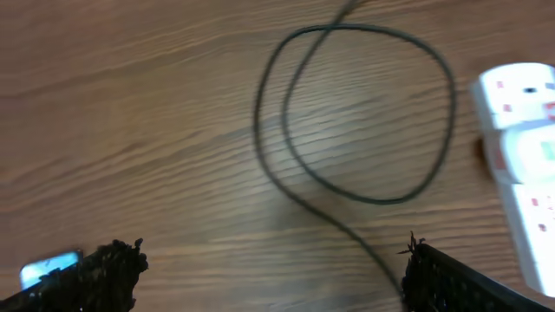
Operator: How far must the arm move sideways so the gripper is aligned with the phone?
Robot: 10.5 inches left
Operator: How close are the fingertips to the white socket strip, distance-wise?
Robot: 11.0 inches
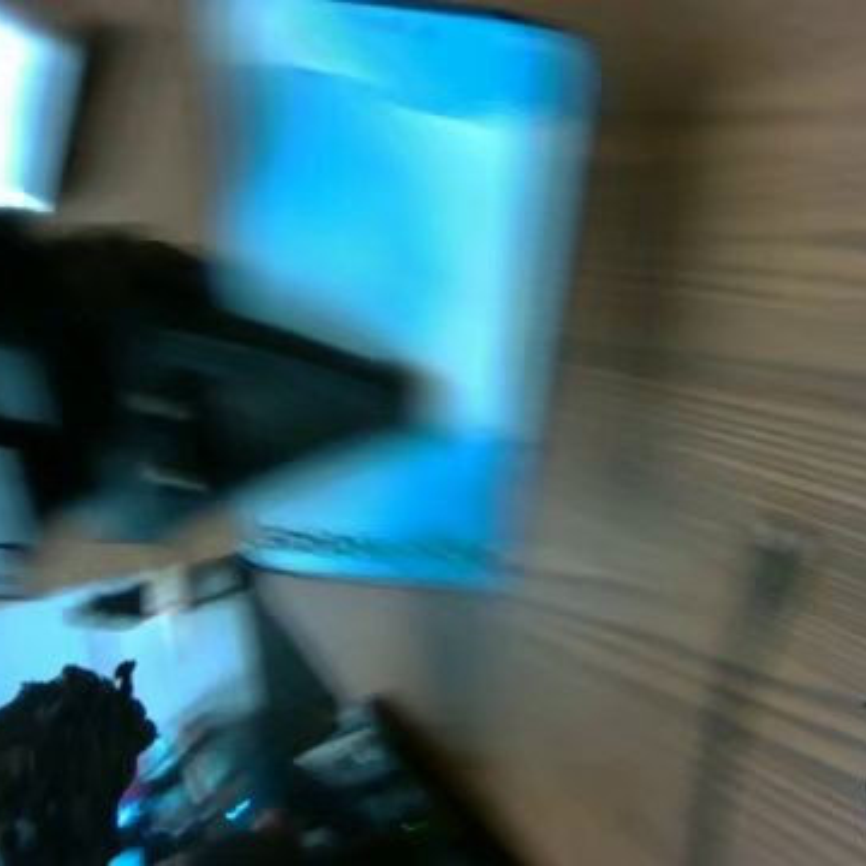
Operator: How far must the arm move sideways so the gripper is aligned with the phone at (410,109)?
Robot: 1.0 inches left
